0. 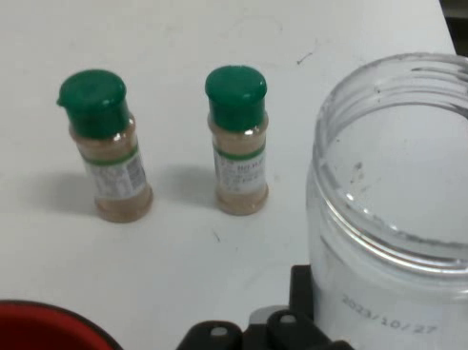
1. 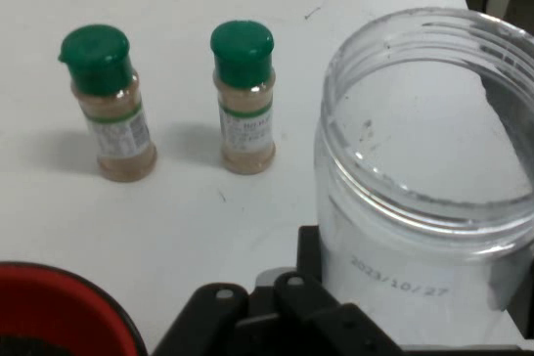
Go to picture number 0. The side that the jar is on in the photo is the left.
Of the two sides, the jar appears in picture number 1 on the left.
